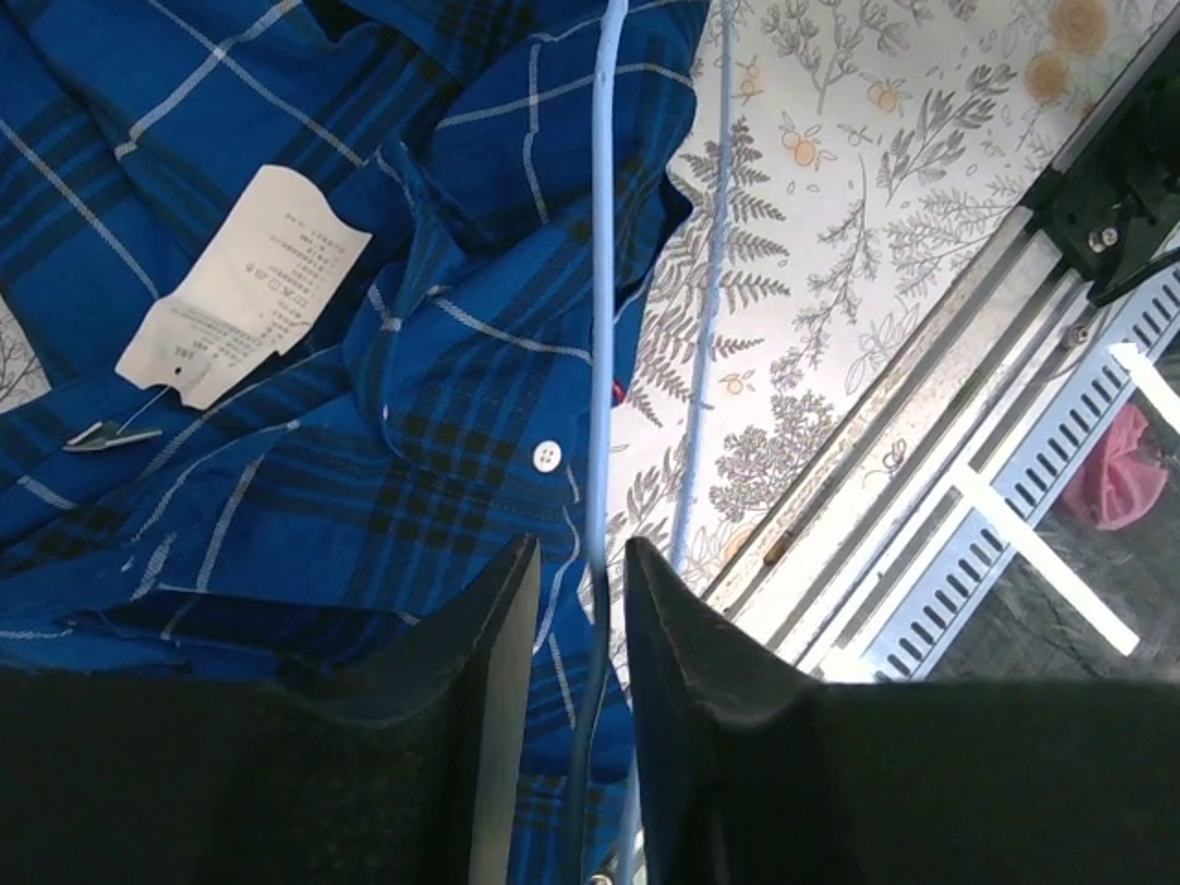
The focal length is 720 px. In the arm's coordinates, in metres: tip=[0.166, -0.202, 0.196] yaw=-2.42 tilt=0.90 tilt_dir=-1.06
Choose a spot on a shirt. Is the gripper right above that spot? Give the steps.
Shirt: pixel (301, 517)
Spot straight below the gripper: (504, 505)
Error right in the image: about -0.069 m
Error up in the image: about -0.003 m
Image right, in the arm's axes = (cos(yaw), sin(yaw)) = (cos(-2.42), sin(-2.42)) = (-0.751, -0.661)
Image up, in the arm's axes = (-sin(yaw), cos(yaw)) = (0.661, -0.751)
Move = error right * image right + error up * image up = -0.069 * (-0.751, -0.661) + (-0.003) * (0.661, -0.751) = (0.050, 0.048) m
Goal = tip + move = (0.166, -0.202) + (0.050, 0.048) = (0.216, -0.154) m
Length of the move = sqrt(0.050^2 + 0.048^2) = 0.069 m
Lined up (within 0.02 m)? 0.069 >= 0.02, so no
